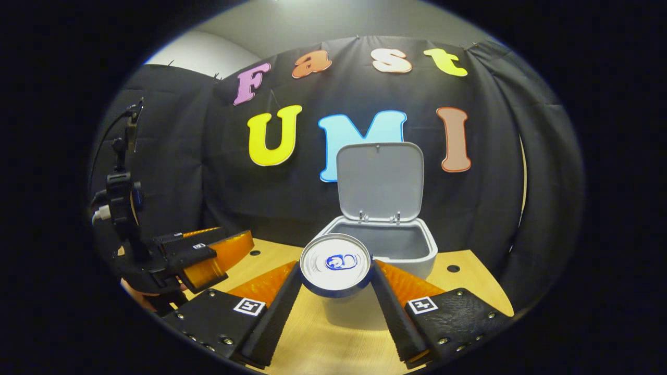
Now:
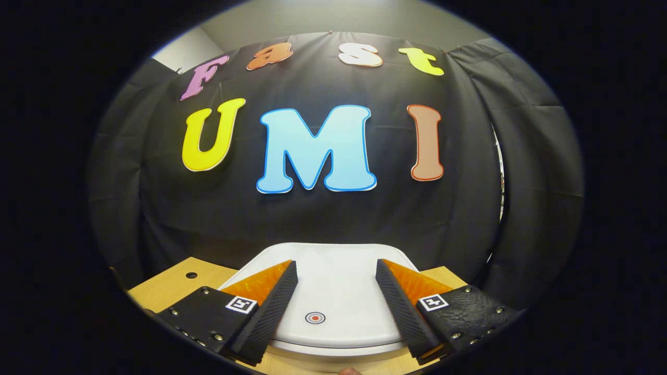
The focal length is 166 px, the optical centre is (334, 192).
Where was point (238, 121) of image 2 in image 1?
[298, 125]
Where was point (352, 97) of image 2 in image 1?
[390, 102]
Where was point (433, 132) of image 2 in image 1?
[460, 130]
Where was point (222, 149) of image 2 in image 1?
[289, 147]
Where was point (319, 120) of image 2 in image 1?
[365, 124]
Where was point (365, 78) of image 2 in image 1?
[398, 84]
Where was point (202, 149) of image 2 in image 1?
[269, 147]
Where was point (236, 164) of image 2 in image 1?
[299, 159]
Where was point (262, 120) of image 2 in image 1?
[320, 124]
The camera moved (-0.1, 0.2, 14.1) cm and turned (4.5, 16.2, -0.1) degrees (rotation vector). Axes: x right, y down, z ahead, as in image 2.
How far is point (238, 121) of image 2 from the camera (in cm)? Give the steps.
Match in image 1: (298, 125)
Lens distortion: too large to triangulate
Depth by eye ≈ 44.0 cm
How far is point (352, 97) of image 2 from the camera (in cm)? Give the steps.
Match in image 1: (390, 102)
Lens distortion: too large to triangulate
Depth by eye ≈ 44.4 cm
